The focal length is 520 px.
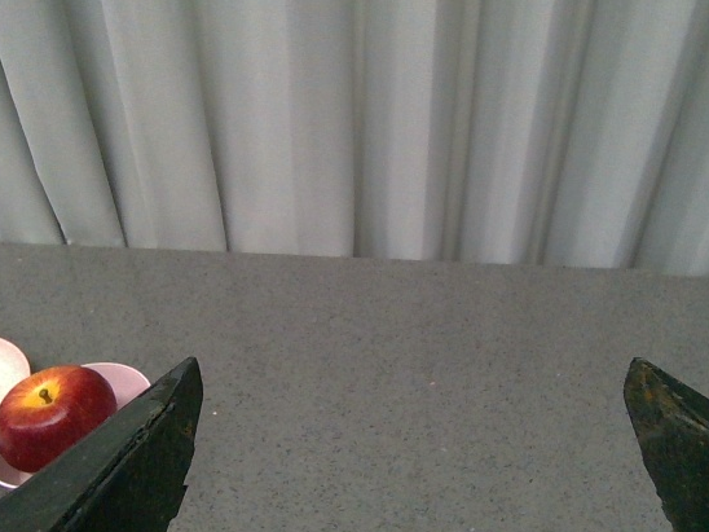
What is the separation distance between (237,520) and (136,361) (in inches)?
8.60

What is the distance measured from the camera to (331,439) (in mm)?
441

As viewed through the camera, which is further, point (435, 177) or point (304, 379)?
point (435, 177)

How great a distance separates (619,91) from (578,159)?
0.316 ft

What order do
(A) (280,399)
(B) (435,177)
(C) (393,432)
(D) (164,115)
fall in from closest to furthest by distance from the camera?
(C) (393,432), (A) (280,399), (D) (164,115), (B) (435,177)

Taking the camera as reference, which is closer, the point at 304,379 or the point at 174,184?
the point at 304,379

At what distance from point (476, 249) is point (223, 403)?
40.7 cm

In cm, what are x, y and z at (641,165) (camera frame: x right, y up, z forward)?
(34.7, 12.2, 61.2)

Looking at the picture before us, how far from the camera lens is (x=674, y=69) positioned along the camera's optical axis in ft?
1.794

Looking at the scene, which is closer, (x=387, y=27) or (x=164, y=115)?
(x=387, y=27)

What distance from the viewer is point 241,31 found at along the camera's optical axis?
1.826ft

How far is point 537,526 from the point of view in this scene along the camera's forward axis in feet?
1.229

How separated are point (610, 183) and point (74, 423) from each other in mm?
621

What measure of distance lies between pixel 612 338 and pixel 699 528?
520mm

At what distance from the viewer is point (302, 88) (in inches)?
22.77

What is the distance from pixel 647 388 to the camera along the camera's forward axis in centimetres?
9.3

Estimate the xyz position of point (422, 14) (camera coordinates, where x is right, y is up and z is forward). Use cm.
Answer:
(7.2, 26.7, 53.9)

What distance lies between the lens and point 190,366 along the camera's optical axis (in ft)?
0.312

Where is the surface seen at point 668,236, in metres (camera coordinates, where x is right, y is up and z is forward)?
(0.421, 0.040, 0.680)

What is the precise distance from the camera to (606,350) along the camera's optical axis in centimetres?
53.3

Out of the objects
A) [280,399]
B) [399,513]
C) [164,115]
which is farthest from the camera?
[164,115]

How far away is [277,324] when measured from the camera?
573 millimetres

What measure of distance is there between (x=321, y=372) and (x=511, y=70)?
15.66 inches
